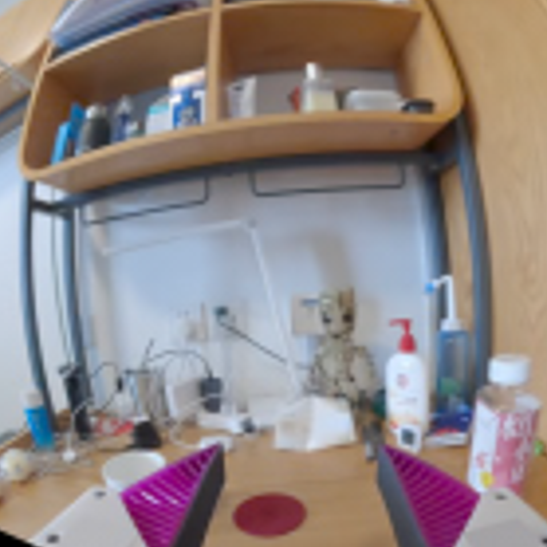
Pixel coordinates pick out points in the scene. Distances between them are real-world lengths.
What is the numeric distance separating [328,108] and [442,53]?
0.263m

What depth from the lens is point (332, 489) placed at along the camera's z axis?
37.5 cm

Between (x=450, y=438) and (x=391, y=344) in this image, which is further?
(x=391, y=344)

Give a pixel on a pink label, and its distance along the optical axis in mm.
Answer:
[505,426], 208 mm

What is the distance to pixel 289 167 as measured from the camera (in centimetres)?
62.5

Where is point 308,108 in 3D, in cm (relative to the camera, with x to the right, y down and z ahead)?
(5.0, -25.6, 48.5)

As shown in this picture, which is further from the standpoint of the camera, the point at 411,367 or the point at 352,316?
the point at 352,316

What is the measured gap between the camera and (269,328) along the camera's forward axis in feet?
2.381

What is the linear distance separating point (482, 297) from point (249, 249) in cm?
46.9

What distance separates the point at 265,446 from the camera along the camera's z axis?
521 millimetres

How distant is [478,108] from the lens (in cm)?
46.3

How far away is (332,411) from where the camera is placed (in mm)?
499

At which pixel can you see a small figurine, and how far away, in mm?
[328, 356], 598 mm

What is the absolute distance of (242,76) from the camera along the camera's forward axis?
743mm

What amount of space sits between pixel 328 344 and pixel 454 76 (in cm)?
53.7

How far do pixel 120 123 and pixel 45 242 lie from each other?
0.441m

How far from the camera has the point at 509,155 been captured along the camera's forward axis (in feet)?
1.338

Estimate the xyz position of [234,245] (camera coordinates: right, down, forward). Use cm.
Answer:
(-8.5, -6.0, 73.6)

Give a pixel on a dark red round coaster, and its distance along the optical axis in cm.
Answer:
(269, 509), 34.2 cm

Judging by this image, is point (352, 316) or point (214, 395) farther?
point (214, 395)

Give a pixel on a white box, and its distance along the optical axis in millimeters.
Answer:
(320,423), 500 millimeters
